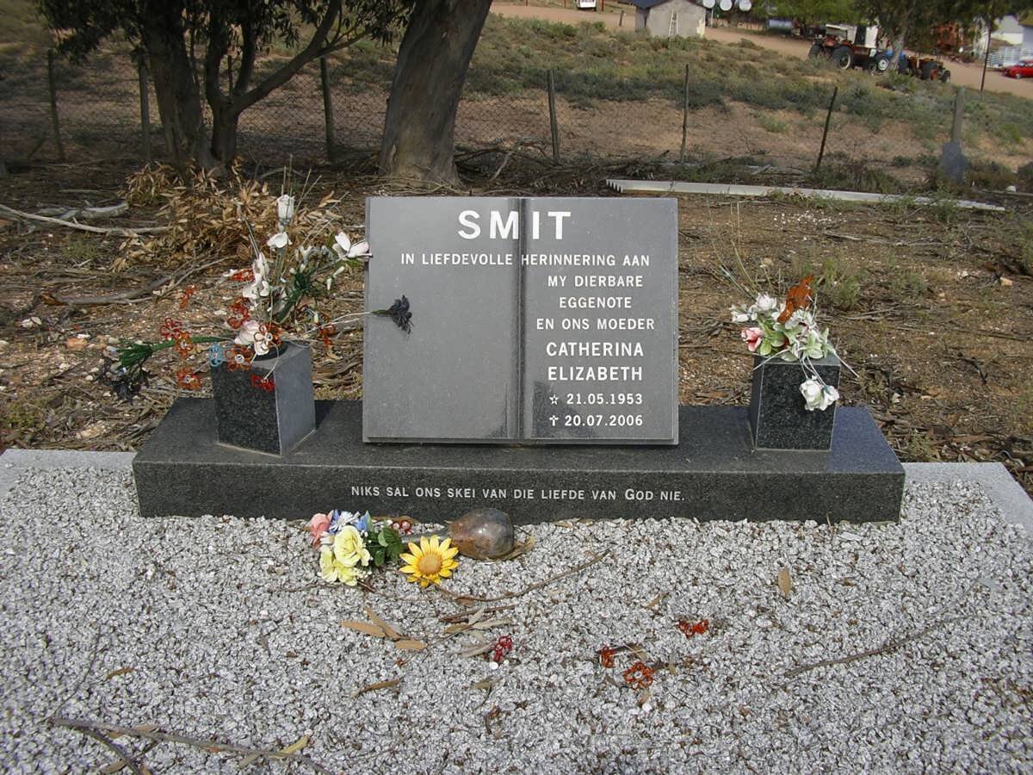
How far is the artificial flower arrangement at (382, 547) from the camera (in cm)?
218.2
